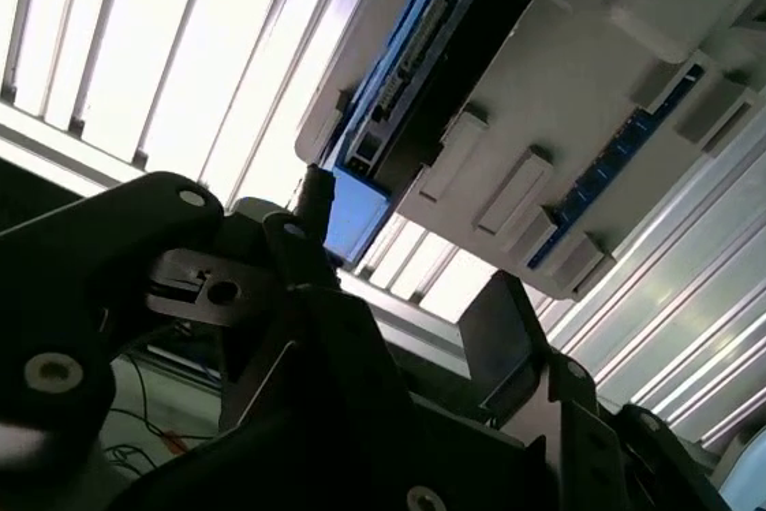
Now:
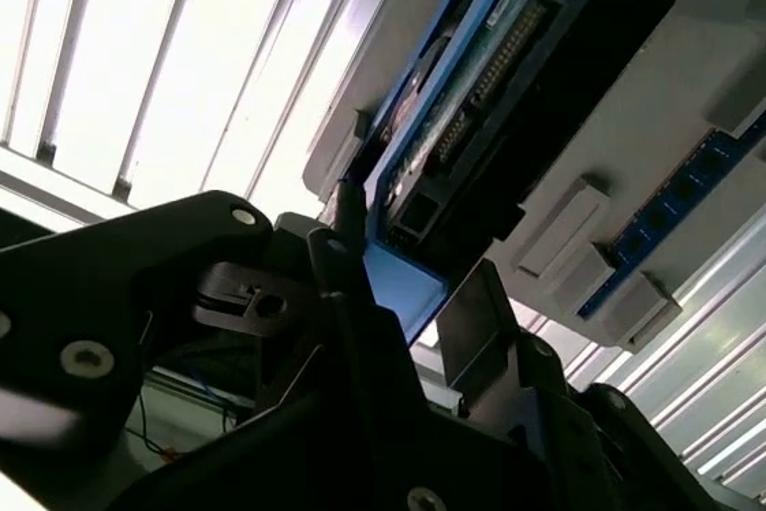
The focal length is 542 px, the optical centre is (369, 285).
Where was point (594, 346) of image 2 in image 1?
[549, 300]
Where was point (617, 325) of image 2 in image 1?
[564, 278]
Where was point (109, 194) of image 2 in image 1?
[129, 163]
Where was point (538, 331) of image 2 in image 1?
hidden
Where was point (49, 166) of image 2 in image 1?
[78, 137]
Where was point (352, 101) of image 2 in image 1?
[336, 83]
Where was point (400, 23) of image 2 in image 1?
[375, 17]
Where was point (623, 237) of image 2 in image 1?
[566, 199]
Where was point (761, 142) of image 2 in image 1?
[671, 118]
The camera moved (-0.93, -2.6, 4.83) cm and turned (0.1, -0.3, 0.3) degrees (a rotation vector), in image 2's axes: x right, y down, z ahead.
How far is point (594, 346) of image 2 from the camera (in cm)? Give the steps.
In image 1: (549, 300)
Lens distortion: small
Without the rotation = (549, 300) rotated by (-0.1, 0.3, -0.3) degrees = (552, 300)
Shift in y = 300 - 346 = -46 px
Pixels from centre = 300 - 285 = 15 px
Depth = (focal length · move down - pixels from centre · move ahead) / shift = (542 · (-2.6) - 15 · 4.83) / (-46) = (-1409.2 - 72.45) / (-46) = -1481.65 / (-46) = 32.2 cm
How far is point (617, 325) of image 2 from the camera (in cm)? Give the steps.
In image 1: (564, 278)
Lens distortion: small
Without the rotation = (564, 278) rotated by (-0.1, 0.3, -0.3) degrees = (567, 278)
Shift in x = 567 - 617 = -50 px
Pixels from centre = 567 - 369 = 198 px
Depth = (focal length · move right - pixels from centre · move ahead) / shift = (542 · (-0.93) - 198 · 4.83) / (-50) = (-504.06 - 956.34) / (-50) = -1460.4 / (-50) = 29.2 cm
